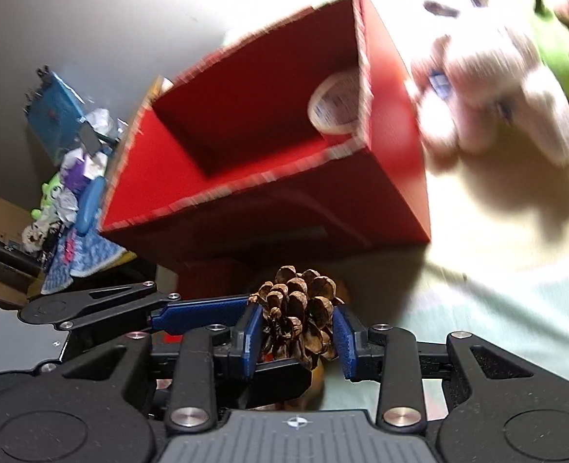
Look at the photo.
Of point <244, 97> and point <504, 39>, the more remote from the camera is point <244, 97>.
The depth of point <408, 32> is 14.3 in.
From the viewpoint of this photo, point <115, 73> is 29.5 in away.
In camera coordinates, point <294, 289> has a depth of 5.9 in.
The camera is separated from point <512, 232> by 8.7 in.
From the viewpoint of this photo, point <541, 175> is 8.6 in away.
